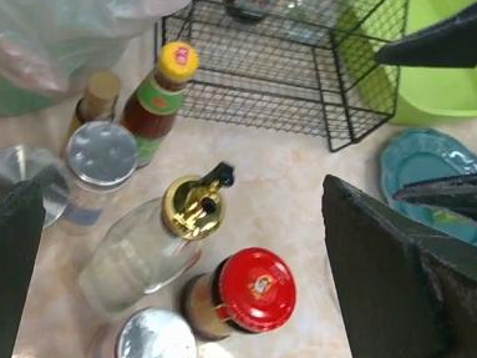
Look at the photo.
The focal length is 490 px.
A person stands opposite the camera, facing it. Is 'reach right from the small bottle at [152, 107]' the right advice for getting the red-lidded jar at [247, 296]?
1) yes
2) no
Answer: 2)
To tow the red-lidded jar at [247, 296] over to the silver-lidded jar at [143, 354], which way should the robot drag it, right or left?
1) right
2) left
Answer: 2)
